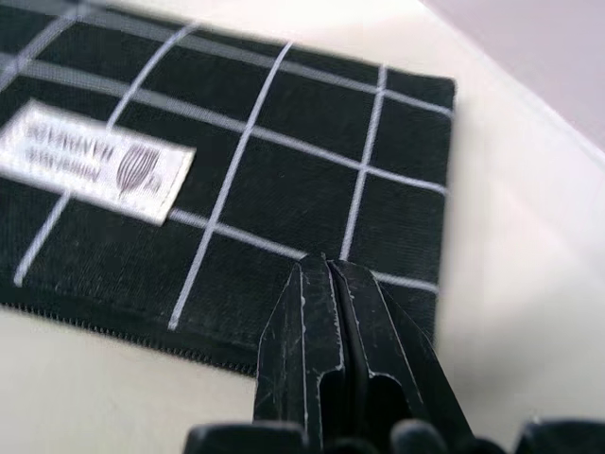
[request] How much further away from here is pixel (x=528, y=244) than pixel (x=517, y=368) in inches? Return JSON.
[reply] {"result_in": 1.0}
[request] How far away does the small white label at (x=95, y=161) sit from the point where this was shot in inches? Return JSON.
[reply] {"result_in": 4.3}
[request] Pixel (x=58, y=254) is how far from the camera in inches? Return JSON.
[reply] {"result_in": 3.8}
